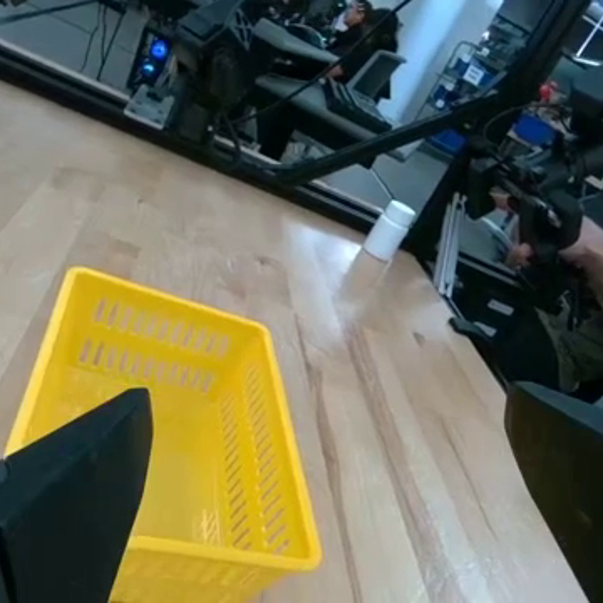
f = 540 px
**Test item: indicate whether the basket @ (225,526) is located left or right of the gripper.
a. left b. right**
a

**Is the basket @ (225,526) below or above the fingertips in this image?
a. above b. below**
b

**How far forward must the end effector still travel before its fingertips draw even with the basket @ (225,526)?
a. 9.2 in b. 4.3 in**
b

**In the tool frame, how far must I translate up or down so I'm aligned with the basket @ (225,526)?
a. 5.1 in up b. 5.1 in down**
b

